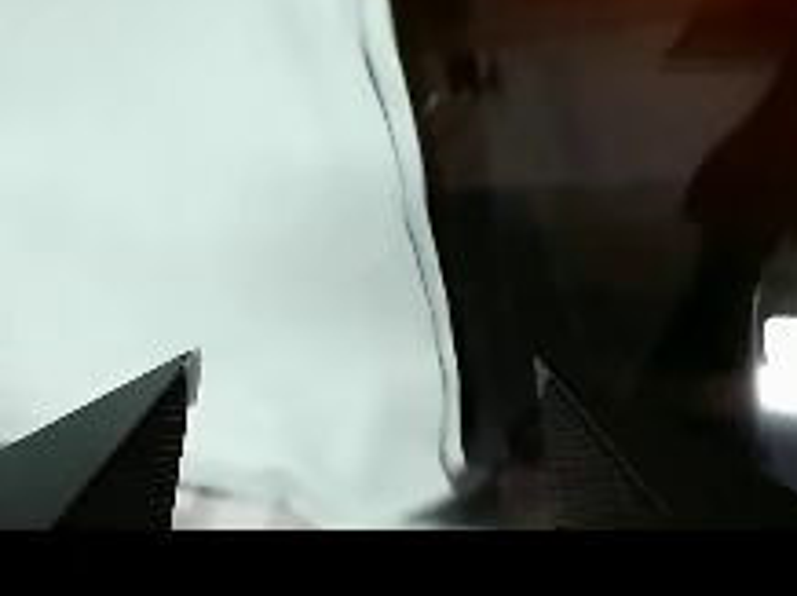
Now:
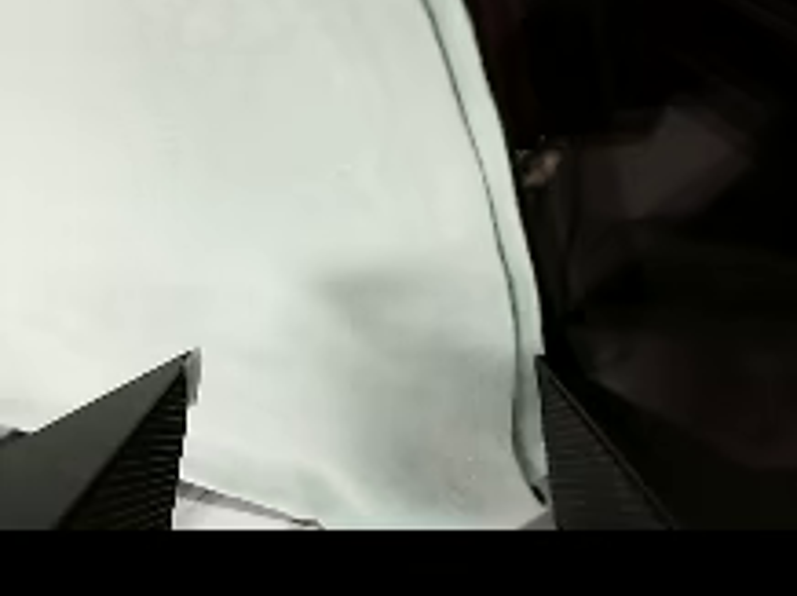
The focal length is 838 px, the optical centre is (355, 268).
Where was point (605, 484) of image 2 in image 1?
on the gripper
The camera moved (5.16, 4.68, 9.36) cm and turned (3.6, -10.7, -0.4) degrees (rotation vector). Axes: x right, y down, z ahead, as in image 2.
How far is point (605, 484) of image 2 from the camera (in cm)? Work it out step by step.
Same point in image 1: it moves with the camera, so can't triangulate
Depth by eye ≈ 15.2 cm
